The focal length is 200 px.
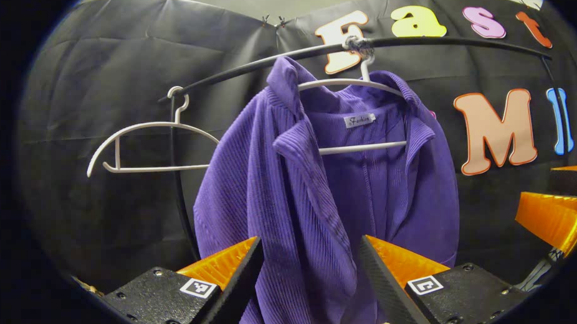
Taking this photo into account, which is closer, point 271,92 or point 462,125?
point 271,92

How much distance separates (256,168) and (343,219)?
0.159 meters

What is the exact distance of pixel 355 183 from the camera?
0.259 metres

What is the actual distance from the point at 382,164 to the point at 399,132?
0.063 meters

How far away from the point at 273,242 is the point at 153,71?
2.181ft

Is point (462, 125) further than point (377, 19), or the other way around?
point (377, 19)

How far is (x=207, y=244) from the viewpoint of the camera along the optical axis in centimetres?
16.6

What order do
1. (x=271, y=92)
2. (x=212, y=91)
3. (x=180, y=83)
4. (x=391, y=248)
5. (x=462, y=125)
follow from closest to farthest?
(x=391, y=248), (x=271, y=92), (x=462, y=125), (x=180, y=83), (x=212, y=91)

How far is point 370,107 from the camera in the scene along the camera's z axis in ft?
0.890

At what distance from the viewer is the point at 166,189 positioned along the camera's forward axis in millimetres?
534

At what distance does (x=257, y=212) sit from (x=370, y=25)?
2.959ft

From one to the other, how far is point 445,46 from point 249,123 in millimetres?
738

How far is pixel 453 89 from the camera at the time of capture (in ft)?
1.397

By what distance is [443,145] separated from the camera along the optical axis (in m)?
0.251

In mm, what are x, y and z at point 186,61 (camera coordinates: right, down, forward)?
(-378, -393, 562)

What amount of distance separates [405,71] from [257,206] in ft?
2.245

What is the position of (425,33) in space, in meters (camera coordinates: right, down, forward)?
(0.492, -0.532, 0.453)

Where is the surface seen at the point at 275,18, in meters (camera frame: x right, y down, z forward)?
(-0.115, -1.008, 0.943)

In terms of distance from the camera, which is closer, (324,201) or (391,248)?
(391,248)

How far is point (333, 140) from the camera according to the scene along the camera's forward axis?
0.238 metres

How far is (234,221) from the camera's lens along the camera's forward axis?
0.168 metres

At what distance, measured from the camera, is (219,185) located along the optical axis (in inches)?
6.52

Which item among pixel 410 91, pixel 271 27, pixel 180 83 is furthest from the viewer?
pixel 271 27
